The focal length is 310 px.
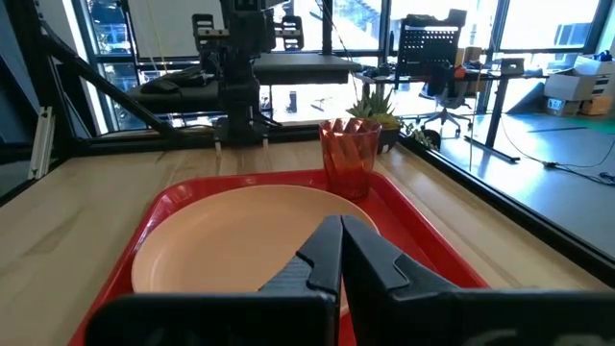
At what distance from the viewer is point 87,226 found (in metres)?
0.42

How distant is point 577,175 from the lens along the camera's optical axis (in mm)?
2668

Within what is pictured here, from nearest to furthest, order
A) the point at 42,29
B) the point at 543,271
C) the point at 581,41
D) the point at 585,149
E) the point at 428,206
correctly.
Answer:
the point at 543,271, the point at 428,206, the point at 42,29, the point at 585,149, the point at 581,41

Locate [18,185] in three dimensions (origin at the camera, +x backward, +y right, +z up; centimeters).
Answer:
(-50.8, -47.8, -1.9)

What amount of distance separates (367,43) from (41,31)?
10.806 ft

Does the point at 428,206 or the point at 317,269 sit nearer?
the point at 317,269

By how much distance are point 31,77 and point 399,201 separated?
0.69 m

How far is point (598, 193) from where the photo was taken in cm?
236.4

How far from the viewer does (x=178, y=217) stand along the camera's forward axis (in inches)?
14.79

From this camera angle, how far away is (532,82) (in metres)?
4.33

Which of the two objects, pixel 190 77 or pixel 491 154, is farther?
pixel 491 154

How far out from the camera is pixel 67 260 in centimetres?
35.5

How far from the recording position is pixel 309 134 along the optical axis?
2.522ft

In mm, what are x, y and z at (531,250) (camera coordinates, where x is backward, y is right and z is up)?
(-379, 271, -93)

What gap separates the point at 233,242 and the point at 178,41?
2847 mm

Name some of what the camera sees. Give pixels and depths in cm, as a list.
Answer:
- plate [231, 231]: 40.5 cm

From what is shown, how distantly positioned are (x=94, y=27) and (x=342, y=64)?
278.0cm

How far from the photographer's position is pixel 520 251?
378mm
